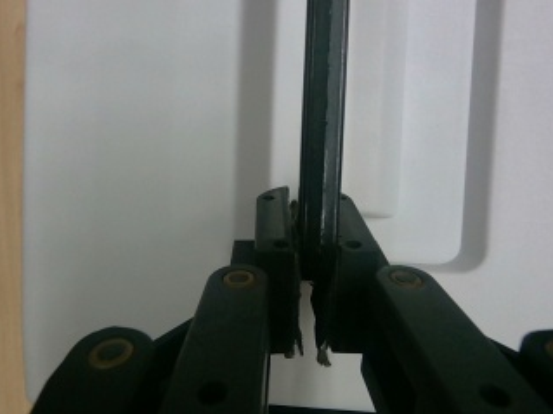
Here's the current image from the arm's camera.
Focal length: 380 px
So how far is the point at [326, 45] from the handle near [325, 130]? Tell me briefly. I get 0.018 m.
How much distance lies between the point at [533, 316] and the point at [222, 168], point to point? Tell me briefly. They're about 0.146 m apart.
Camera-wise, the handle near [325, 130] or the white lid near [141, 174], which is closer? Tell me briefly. The handle, I think.
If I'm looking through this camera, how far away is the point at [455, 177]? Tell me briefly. It's about 0.161 m away.
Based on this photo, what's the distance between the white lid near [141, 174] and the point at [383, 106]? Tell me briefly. Around 0.106 m.
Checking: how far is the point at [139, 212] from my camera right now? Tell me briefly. 0.161 m or so.
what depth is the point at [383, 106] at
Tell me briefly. Looks like 0.156 m.
